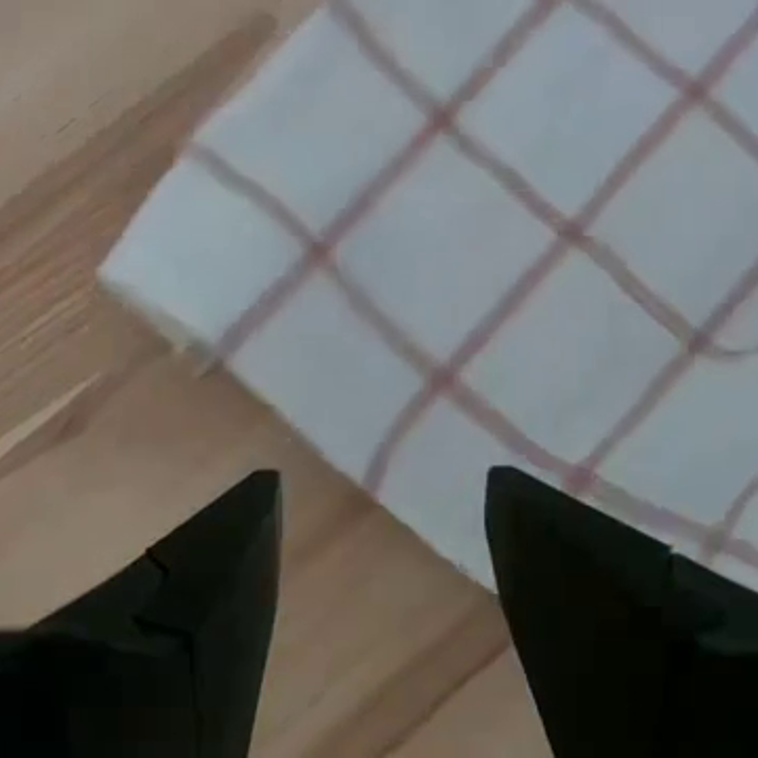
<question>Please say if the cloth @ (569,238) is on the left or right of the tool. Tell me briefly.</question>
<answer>I'd say right.</answer>
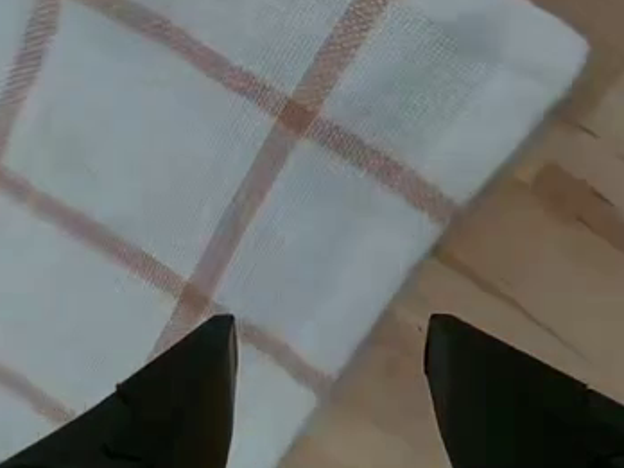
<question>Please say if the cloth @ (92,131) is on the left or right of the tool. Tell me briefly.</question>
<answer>I'd say left.</answer>
